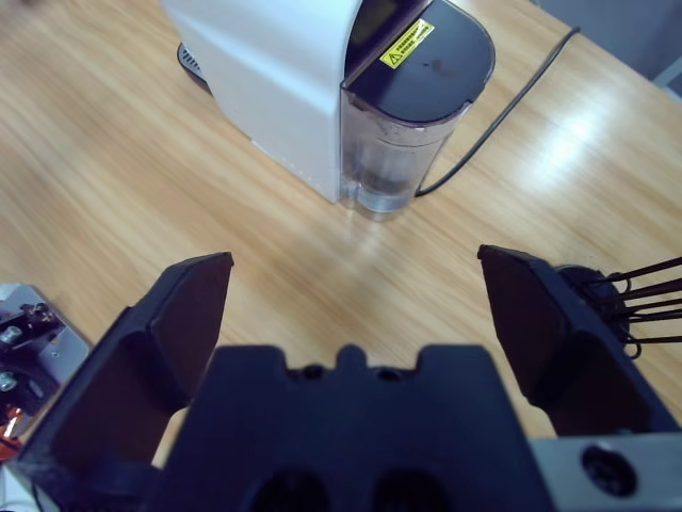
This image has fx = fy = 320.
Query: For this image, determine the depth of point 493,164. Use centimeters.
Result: About 37.9 cm
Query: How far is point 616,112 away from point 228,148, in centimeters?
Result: About 49.5 cm
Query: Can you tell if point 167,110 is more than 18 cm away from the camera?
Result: Yep
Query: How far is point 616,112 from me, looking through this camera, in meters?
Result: About 0.404 m
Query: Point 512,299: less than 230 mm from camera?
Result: Yep
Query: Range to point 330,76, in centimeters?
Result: About 19.2 cm
